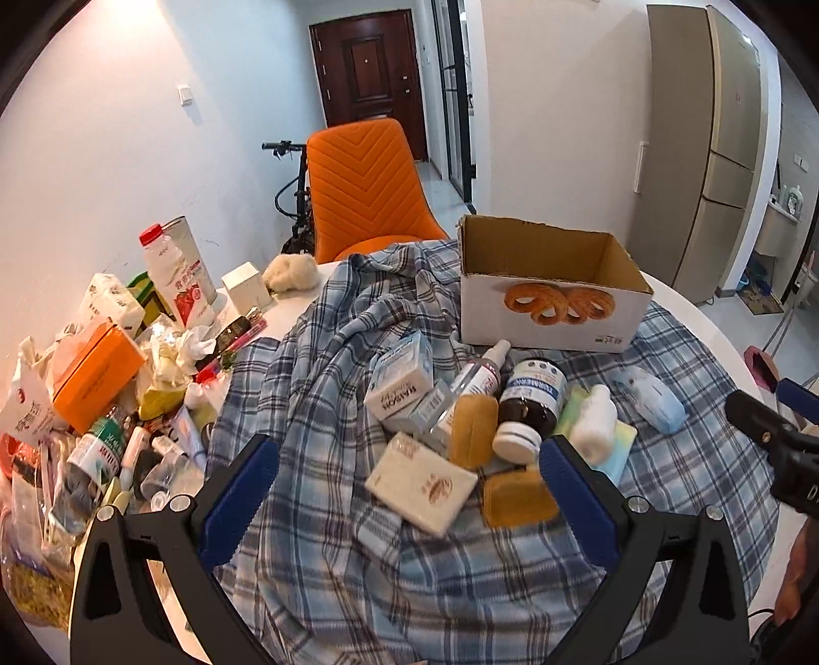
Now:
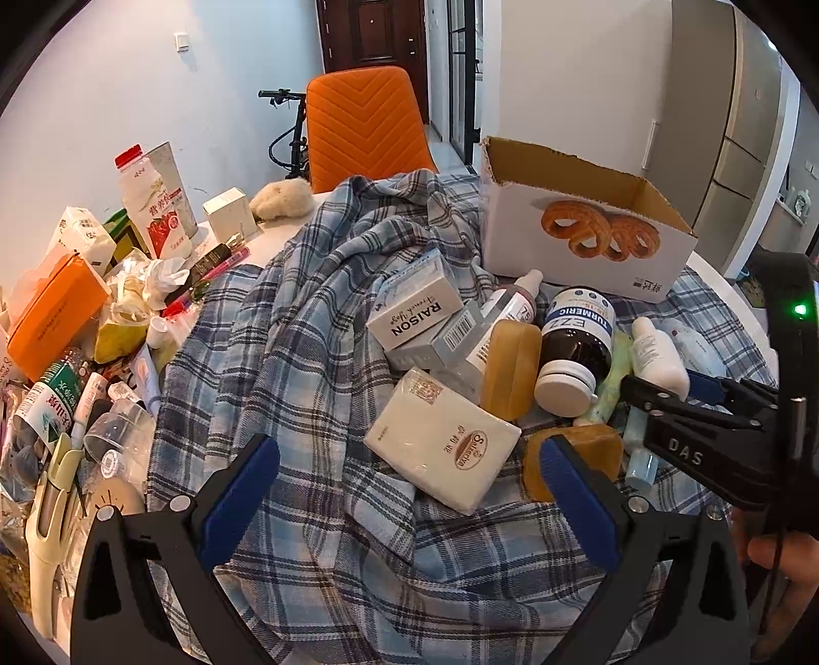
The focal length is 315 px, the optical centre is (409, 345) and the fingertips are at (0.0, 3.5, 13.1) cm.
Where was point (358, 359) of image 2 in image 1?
[360, 423]
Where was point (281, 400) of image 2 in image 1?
[304, 456]
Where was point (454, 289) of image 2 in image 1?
[428, 373]
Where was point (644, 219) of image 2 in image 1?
[597, 287]
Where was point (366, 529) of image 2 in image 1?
[367, 547]
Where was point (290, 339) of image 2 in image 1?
[308, 409]
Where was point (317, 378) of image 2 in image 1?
[329, 439]
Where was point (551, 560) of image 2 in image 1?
[505, 572]
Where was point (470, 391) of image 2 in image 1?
[441, 447]
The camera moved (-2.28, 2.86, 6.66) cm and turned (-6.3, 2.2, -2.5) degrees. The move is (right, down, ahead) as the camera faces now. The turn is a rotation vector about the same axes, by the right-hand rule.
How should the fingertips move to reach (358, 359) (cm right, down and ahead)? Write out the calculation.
In image 1: (360, 423)
Lens distortion: too large to triangulate
Estimated depth ≈ 22.0 cm
Right of the camera = (x - centre x) · depth / focal length = (358 - 409) · 22.0 / 315 = -3.6 cm
Down from the camera = (y - centre y) · depth / focal length = (359 - 345) · 22.0 / 315 = 1.0 cm
From the fingertips = (right, down, depth) - fingertips = (-3.6, 1.0, 22.0) - (0.0, 3.5, 13.1) = (-3.6, -2.5, 8.9) cm
Would closing now pinch that exact spot? no
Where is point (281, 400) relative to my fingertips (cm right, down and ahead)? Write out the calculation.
In image 1: (304, 456)
Lens distortion: too large to triangulate
Estimated depth ≈ 19.2 cm
Right of the camera ≈ -8.4 cm
Down from the camera ≈ 3.6 cm
From the fingertips = (right, down, depth) - fingertips = (-8.4, 3.6, 19.2) - (0.0, 3.5, 13.1) = (-8.4, 0.1, 6.1) cm
Would closing now pinch that exact spot? no
